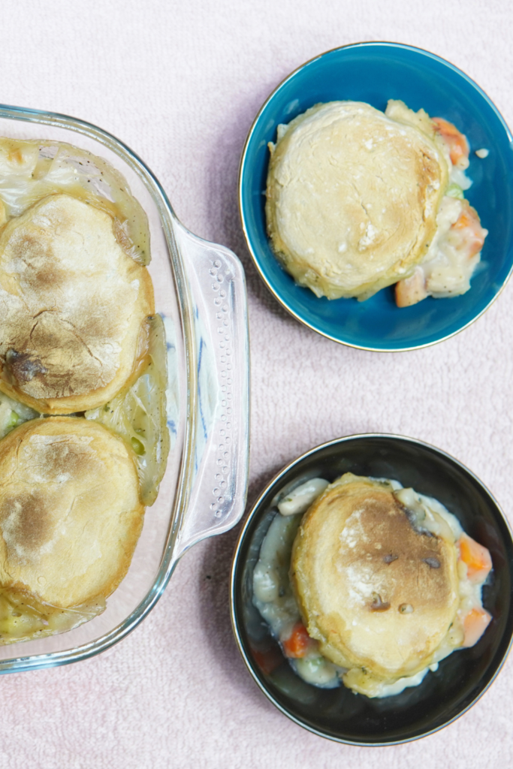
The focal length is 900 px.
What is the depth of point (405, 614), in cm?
36.4
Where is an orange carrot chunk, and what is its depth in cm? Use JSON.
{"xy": [453, 141], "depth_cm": 39.4}
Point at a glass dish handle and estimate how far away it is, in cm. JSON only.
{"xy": [217, 389], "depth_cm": 35.0}
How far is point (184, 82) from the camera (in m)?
0.397
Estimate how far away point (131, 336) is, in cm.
33.0
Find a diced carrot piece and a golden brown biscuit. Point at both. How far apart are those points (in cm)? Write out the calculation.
Diced carrot piece: pixel (470, 229), depth ≈ 39.1 cm
Golden brown biscuit: pixel (372, 582), depth ≈ 36.4 cm
Difference across the image ≈ 15.4 cm
Depth difference = 39.1 - 36.4 = 2.7 cm
Total distance = √(difference across the image² + depth difference²) = √(15.4² + 2.7²) = 15.6 cm
